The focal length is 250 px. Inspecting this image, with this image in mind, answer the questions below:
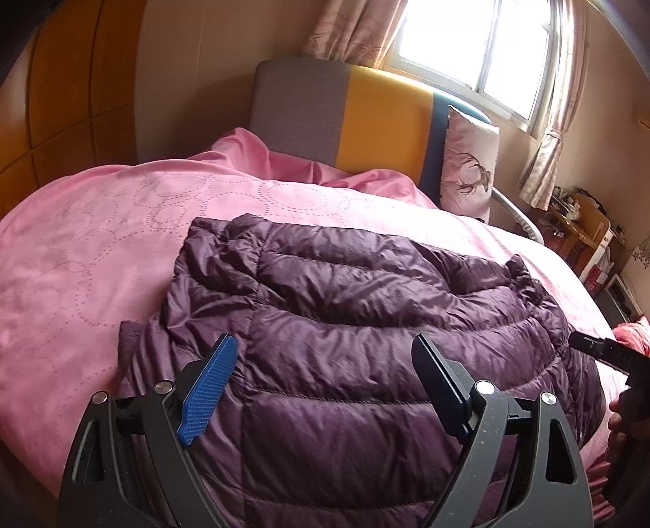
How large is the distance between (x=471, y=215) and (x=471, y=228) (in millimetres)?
628

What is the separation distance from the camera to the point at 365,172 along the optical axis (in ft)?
3.039

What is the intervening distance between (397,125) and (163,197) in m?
0.944

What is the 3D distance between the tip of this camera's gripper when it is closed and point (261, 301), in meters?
0.061

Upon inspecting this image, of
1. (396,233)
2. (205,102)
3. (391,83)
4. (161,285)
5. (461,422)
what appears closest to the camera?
(461,422)

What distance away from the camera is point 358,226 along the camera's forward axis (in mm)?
379

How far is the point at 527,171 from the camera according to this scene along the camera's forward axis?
1211mm

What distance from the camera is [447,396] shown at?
0.076 m

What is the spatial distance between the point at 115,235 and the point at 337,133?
0.900 metres

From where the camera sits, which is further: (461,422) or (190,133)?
(190,133)

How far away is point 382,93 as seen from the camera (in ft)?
2.756

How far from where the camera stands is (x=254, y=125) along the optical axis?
0.876 m

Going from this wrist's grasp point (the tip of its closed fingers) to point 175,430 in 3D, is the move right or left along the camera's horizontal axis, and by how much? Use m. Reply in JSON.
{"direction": "left", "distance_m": 0.044}

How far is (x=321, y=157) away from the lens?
0.960m

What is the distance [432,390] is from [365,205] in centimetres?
38.9

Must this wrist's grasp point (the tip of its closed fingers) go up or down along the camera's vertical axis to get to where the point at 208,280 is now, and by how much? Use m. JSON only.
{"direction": "up", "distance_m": 0.028}

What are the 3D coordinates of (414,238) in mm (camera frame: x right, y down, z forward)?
(148, -54, 389)

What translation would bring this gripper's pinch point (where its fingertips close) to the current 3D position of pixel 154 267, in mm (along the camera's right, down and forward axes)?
(-195, -39, 109)

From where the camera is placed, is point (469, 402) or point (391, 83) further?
point (391, 83)

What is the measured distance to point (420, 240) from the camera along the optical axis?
388 mm

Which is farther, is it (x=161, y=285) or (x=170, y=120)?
(x=170, y=120)

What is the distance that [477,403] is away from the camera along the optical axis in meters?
0.063

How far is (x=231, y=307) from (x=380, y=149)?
100.2cm

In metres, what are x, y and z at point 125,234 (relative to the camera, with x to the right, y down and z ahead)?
(-0.283, -0.053, 0.270)

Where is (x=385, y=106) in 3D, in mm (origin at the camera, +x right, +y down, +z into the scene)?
(257, -692, 866)

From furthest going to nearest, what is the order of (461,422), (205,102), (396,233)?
(205,102)
(396,233)
(461,422)

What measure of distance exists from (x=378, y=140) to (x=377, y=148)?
0.034 m
